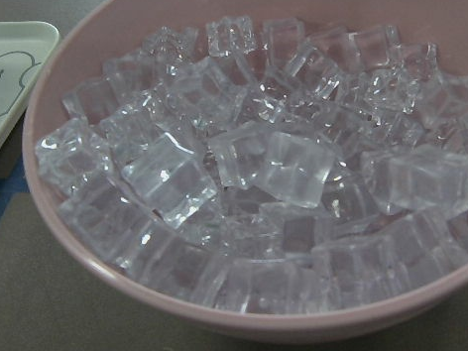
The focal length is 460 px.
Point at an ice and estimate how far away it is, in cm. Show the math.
Pixel: (297, 165)
Opposite edges: (265, 159), (324, 179)
Size in pixels = sqrt((324 - 265)^2 + (179 - 159)^2) = 62 px
Actual size ≈ 2.4 cm
Distance = focal length * actual size / size in pixels = 460 * 2.4 / 62 = 17.8 cm
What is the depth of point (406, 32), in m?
0.246
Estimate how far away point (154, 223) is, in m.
0.152
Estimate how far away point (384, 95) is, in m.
0.225
